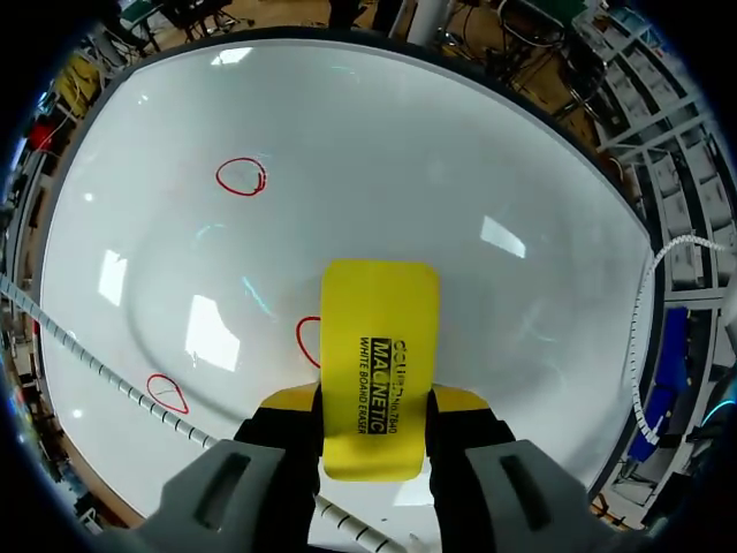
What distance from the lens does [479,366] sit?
13.1cm

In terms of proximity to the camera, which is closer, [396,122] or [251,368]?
[251,368]

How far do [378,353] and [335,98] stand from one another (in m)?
0.16

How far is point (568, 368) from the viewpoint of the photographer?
140 mm

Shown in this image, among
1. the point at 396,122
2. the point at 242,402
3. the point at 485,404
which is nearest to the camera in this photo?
the point at 485,404

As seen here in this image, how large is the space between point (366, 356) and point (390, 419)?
0.03 meters

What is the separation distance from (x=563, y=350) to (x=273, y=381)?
0.664ft

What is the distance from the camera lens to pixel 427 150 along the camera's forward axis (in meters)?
0.14

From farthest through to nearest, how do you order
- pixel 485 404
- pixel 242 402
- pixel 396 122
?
pixel 396 122
pixel 242 402
pixel 485 404

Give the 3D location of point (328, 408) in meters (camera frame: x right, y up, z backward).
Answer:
(-0.018, -0.050, -0.086)

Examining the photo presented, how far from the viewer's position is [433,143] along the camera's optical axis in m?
0.14

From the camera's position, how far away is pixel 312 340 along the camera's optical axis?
121mm

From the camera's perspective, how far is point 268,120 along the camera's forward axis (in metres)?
0.13

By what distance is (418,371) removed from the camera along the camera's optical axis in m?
0.09

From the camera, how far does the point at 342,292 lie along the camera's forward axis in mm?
92

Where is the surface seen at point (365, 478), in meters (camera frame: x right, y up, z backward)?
(-0.004, -0.088, -0.083)

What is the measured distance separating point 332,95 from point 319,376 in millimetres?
182

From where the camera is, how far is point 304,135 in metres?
0.13

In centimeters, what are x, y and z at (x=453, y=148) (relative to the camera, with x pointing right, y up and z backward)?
(5.3, 9.0, -13.9)

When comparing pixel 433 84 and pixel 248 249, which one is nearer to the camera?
pixel 248 249

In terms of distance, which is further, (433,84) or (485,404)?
(433,84)

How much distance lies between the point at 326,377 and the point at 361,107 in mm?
162

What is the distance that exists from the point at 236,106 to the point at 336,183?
0.11 meters
